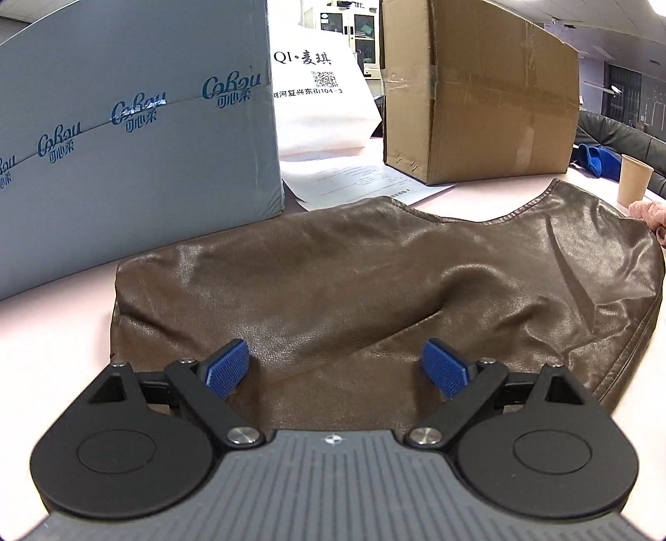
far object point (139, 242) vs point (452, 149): Point (452, 149)
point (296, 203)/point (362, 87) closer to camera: Point (296, 203)
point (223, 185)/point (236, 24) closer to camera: Point (236, 24)
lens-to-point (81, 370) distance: 15.6 cm
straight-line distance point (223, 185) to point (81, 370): 21.1 cm
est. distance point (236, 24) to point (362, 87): 36.7 cm
